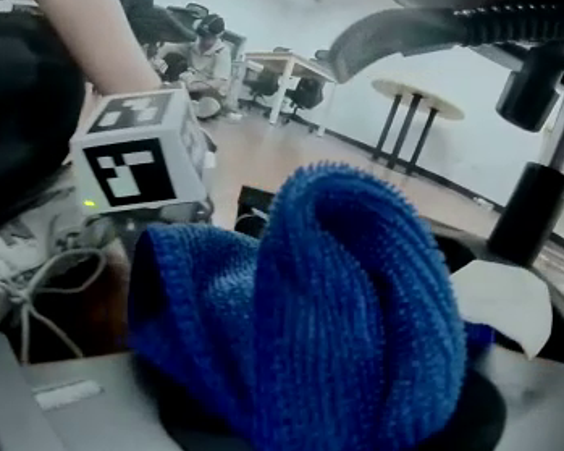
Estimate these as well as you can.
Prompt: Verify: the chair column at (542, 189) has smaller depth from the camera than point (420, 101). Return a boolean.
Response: True

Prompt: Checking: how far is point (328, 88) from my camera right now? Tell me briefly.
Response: Roughly 2.86 metres from the viewpoint.

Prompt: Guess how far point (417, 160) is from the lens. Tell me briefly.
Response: Approximately 2.26 metres.

